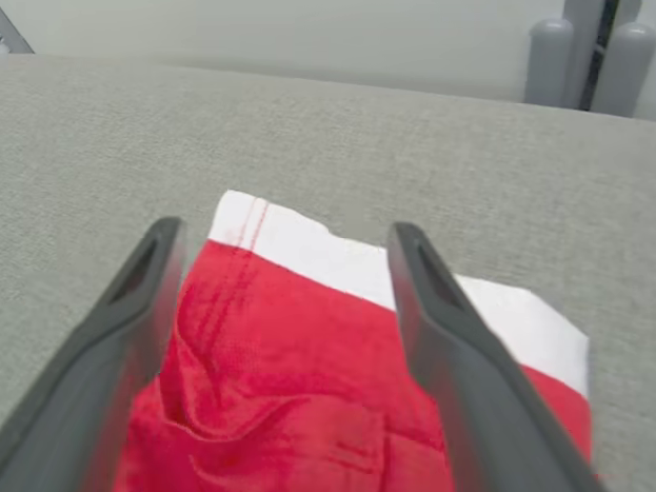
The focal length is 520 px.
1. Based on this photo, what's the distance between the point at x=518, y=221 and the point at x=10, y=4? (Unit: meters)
It's about 1.020 m.
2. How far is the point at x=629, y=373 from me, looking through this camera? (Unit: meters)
I'd say 0.203 m.
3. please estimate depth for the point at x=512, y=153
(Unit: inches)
I'd estimate 11.2 in.
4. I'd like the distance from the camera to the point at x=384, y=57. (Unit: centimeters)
The depth is 63.1 cm.
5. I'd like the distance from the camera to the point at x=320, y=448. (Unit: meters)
The camera is 0.161 m from the point at x=320, y=448.
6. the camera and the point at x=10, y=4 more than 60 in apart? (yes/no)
No
